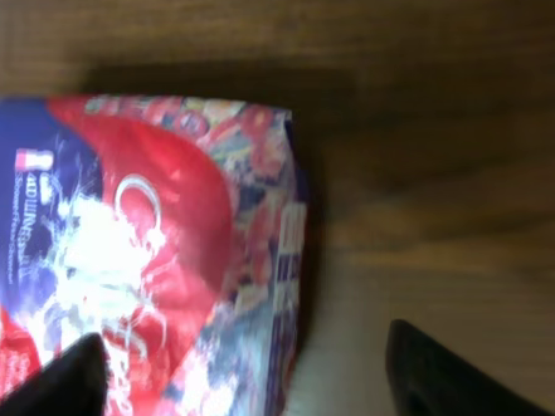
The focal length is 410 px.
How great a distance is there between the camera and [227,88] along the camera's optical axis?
179 millimetres

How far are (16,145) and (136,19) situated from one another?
0.085m

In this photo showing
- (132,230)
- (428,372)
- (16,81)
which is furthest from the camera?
(16,81)

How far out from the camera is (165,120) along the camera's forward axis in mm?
131

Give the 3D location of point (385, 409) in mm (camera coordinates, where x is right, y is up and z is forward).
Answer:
(45, -84, 174)

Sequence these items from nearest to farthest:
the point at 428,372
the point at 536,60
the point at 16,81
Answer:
the point at 428,372 → the point at 536,60 → the point at 16,81

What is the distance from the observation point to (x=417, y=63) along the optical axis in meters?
0.168

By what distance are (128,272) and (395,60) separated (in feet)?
0.429

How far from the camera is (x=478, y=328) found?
168 mm

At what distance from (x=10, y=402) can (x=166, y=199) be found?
0.246 feet

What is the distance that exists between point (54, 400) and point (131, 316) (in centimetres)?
6.2

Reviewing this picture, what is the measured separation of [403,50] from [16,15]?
7.24 inches

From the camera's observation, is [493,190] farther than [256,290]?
Yes

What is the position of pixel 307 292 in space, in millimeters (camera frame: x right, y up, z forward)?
(12, -36, 177)

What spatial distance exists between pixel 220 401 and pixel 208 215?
0.196 feet

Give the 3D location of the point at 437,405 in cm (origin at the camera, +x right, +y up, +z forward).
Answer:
(2.8, -3.5, 7.4)

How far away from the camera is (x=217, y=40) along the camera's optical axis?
0.178m

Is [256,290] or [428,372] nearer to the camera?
[428,372]

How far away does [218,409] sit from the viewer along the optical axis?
0.128m

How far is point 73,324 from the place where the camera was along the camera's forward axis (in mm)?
129

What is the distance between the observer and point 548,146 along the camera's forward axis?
0.163 metres

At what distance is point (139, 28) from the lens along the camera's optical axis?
0.601ft

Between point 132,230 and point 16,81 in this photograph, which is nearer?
point 132,230
